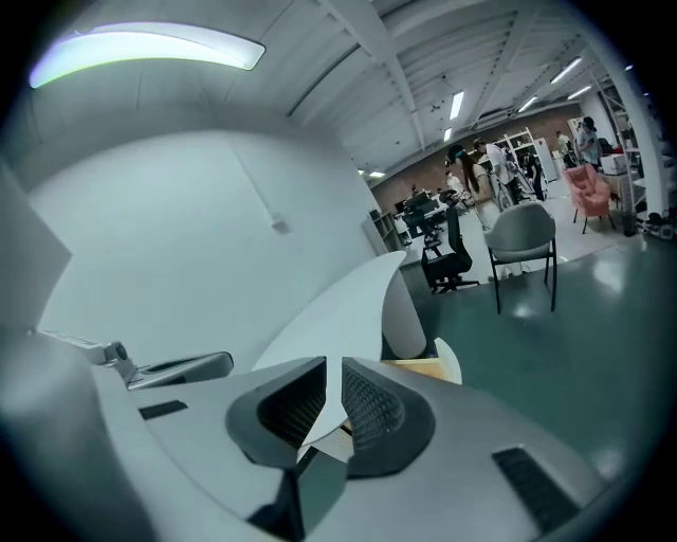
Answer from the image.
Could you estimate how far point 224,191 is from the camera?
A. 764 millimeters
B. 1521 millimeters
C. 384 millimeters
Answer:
A
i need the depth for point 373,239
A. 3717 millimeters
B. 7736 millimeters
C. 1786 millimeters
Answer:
C
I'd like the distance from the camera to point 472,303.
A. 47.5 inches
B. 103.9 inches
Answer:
A
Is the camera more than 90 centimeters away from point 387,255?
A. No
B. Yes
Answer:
B
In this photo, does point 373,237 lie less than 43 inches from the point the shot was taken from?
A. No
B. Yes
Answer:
A
